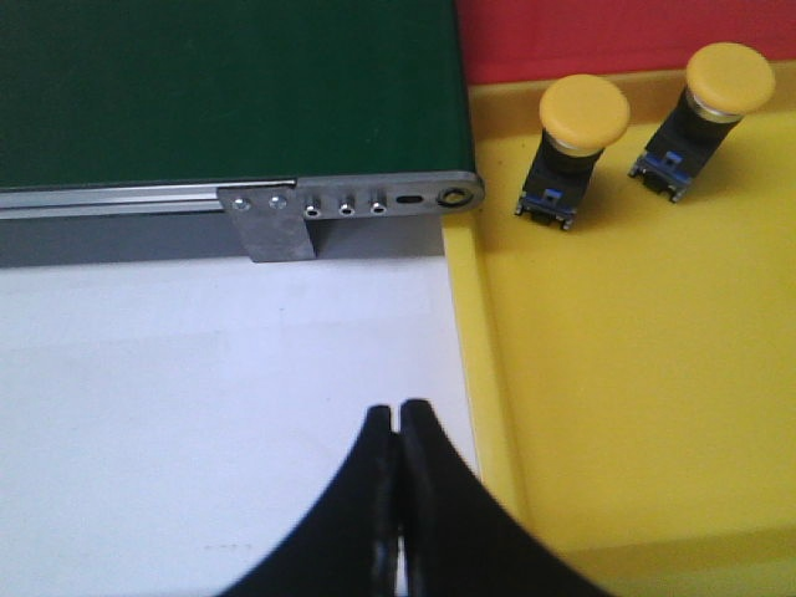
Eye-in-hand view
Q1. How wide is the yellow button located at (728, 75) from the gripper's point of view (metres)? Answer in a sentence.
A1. A grasp on the yellow button located at (728, 75) requires a jaw opening of about 0.036 m.

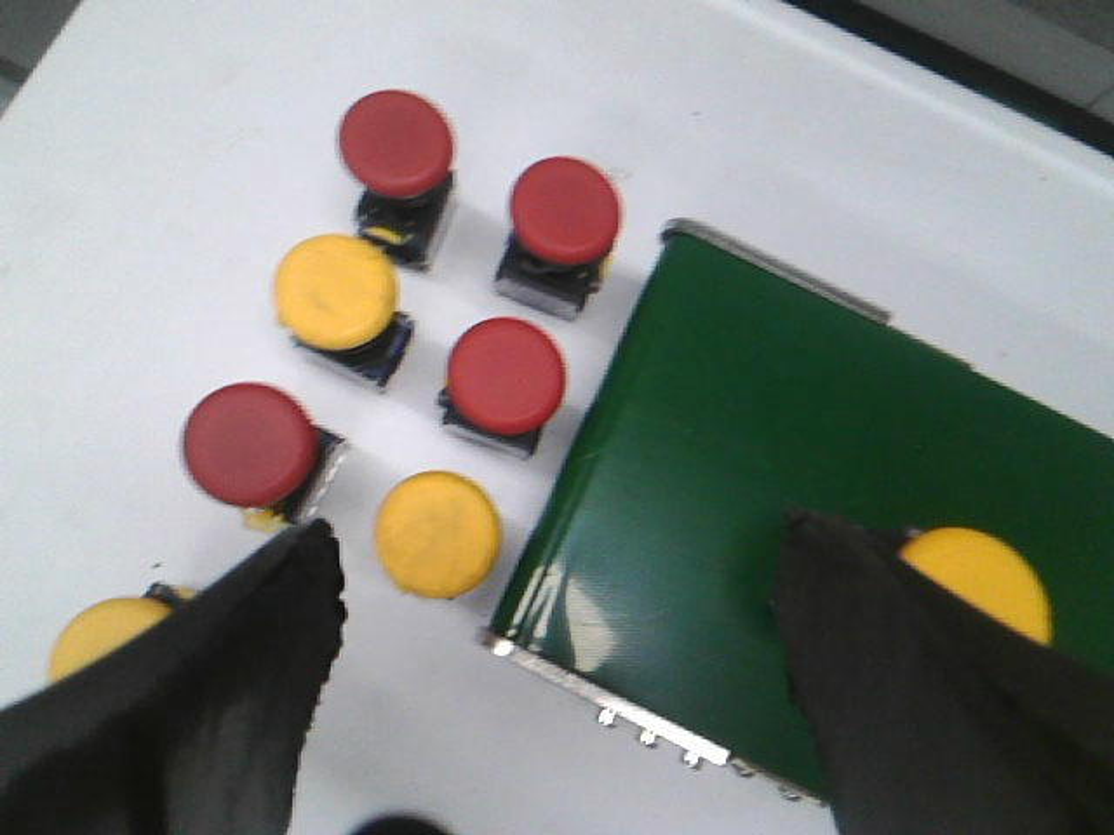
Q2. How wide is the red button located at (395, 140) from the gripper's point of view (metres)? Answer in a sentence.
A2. A grasp on the red button located at (395, 140) requires a jaw opening of about 0.036 m.

